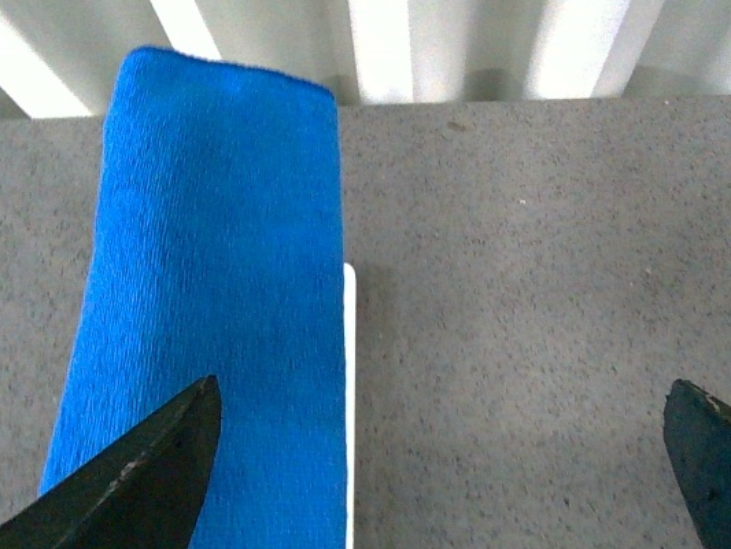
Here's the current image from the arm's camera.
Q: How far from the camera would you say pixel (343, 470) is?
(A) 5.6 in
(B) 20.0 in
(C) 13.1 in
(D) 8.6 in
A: D
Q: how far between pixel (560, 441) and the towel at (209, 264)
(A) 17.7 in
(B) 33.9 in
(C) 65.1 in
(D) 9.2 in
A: D
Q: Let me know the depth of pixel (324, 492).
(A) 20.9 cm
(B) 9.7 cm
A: A
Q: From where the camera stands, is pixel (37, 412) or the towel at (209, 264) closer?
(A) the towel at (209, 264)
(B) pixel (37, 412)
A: A
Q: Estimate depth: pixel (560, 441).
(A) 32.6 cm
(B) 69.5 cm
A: A
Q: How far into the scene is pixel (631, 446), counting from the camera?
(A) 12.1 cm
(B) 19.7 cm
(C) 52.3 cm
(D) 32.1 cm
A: D
